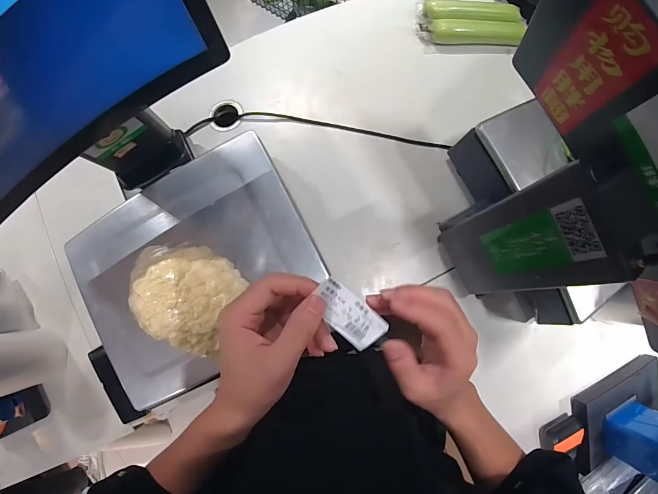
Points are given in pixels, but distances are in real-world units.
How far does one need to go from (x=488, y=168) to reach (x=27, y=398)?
94.4 centimetres

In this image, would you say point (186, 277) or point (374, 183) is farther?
point (374, 183)

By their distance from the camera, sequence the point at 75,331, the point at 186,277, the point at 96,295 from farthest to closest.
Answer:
the point at 75,331, the point at 96,295, the point at 186,277

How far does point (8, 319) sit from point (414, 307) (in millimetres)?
737

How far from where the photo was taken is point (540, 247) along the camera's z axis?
1.212ft

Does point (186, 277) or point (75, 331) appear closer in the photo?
point (186, 277)

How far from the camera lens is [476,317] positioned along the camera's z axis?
0.640 metres

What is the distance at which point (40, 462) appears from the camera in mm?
601

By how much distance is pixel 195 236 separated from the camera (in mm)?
524

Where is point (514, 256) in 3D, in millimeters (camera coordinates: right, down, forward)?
(224, 6, 427)

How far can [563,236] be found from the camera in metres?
0.328

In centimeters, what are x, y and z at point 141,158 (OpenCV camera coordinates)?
(-30.0, -15.1, 56.4)

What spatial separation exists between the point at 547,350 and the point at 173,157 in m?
0.774

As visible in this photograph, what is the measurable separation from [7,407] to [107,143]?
558mm

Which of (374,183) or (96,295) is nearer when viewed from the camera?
(96,295)

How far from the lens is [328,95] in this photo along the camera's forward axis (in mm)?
687

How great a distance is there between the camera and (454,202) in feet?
2.203

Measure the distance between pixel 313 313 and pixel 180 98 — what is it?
1.938 feet

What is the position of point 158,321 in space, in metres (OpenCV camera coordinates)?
(-0.197, 0.083, 0.409)

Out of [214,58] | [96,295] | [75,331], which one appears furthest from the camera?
[75,331]

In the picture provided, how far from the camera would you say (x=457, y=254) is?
620 millimetres

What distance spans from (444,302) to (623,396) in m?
0.645

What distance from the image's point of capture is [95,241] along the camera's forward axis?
0.518m
